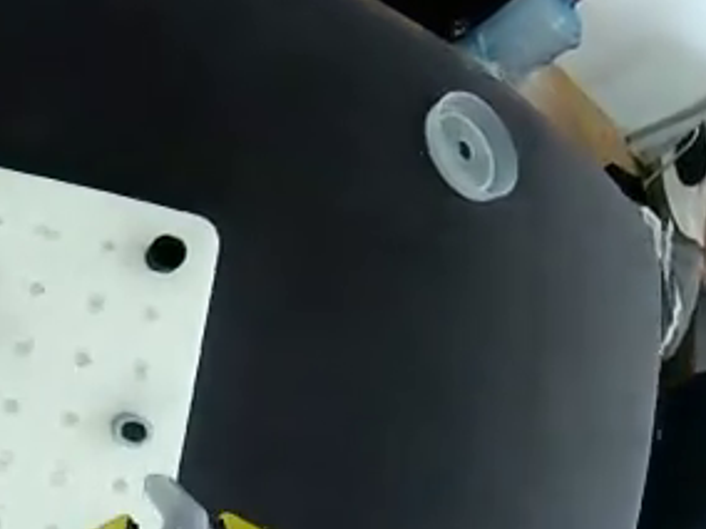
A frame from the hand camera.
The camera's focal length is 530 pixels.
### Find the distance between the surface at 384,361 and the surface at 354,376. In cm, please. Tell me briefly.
About 1.7 centimeters, straight-line.

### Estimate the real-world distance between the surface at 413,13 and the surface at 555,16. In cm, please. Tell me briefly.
Just about 43.1 centimeters.

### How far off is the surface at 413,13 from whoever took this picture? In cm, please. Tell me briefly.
Close to 146.9 centimeters.

